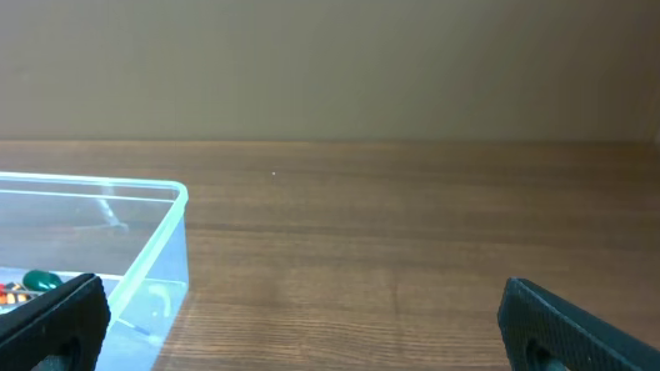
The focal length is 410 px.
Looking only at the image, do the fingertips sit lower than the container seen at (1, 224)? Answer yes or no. Yes.
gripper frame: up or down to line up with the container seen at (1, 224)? You'd move down.
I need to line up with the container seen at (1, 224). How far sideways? It comes to 27.0 centimeters left.
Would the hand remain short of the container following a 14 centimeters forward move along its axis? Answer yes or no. Yes
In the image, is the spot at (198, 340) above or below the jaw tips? In the image, the spot at (198, 340) is below the jaw tips.
